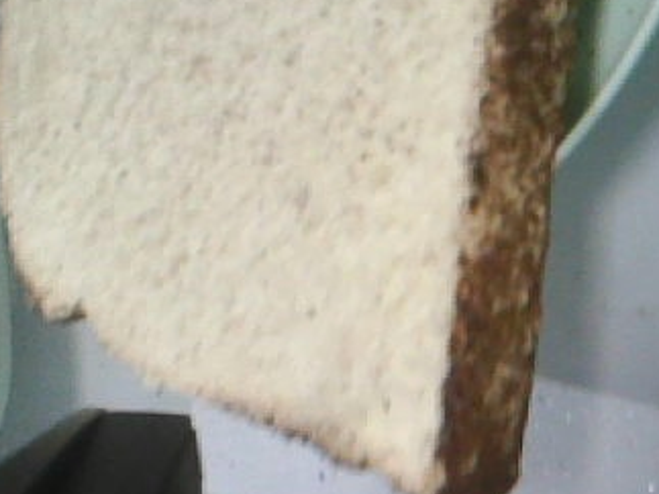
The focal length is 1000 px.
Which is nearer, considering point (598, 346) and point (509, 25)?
point (509, 25)

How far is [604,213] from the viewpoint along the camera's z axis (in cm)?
16.9

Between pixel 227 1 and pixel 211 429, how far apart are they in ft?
0.394

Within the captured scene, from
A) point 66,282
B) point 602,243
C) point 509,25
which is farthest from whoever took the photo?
point 66,282

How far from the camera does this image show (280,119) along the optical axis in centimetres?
17.2

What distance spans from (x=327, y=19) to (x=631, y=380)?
0.081m

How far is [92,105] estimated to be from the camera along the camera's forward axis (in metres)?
0.209

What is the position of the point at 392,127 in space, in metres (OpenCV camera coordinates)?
(0.010, -0.018, 0.152)

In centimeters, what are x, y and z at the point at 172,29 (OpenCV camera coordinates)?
(-2.9, -4.1, 19.4)

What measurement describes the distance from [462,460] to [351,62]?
2.54 inches

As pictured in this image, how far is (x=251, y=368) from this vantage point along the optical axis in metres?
0.176

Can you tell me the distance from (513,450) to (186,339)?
0.072 m

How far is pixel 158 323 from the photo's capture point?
7.70 inches

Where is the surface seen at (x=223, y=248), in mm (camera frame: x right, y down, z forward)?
(-19, 0, 183)

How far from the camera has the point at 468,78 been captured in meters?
0.141

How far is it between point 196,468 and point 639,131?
9.3 cm

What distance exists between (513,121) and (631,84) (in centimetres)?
3.4

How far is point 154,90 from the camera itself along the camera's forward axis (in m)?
0.197

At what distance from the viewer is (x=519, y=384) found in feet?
0.464

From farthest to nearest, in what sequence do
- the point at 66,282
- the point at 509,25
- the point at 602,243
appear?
the point at 66,282
the point at 602,243
the point at 509,25

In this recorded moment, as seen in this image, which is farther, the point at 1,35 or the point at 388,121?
the point at 1,35

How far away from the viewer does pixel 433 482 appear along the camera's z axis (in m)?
0.140

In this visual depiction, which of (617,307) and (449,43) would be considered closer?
(449,43)
